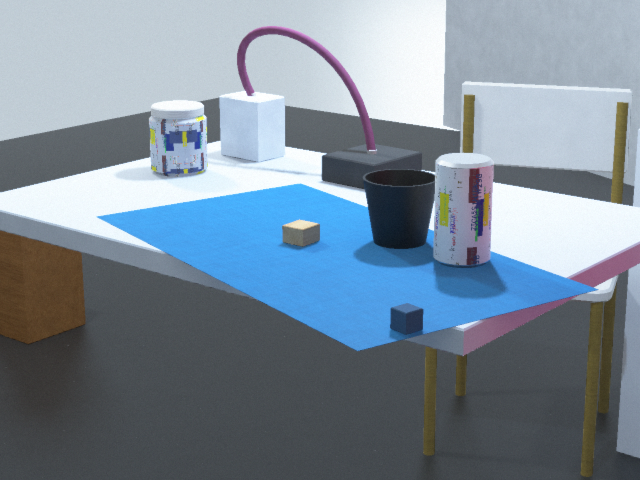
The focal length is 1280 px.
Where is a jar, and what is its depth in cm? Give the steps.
Pixel: (178, 138)
Edges: (177, 101), (179, 176)
Apparent size = sqrt((179 - 177)^2 + (176 - 101)^2) = 75 px
Real size ≈ 11.3 cm
Depth = focal length * real size / apparent size = 1280 * 11.3 / 75 = 192.9 cm
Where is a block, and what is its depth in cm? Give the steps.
Pixel: (300, 233)
Edges: (282, 233), (319, 233)
Apparent size = 319 - 282 = 37 px
Real size ≈ 4.5 cm
Depth = focal length * real size / apparent size = 1280 * 4.5 / 37 = 155.7 cm
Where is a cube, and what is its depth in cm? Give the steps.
Pixel: (406, 318)
Edges: (390, 319), (422, 319)
Apparent size = 422 - 390 = 32 px
Real size ≈ 3.1 cm
Depth = focal length * real size / apparent size = 1280 * 3.1 / 32 = 124.0 cm
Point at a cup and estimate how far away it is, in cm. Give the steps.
Pixel: (400, 206)
Edges: (368, 209), (432, 209)
Apparent size = 432 - 368 = 64 px
Real size ≈ 7.7 cm
Depth = focal length * real size / apparent size = 1280 * 7.7 / 64 = 154.0 cm
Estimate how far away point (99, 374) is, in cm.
361.6
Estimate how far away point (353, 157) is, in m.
1.843
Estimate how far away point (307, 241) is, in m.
1.551
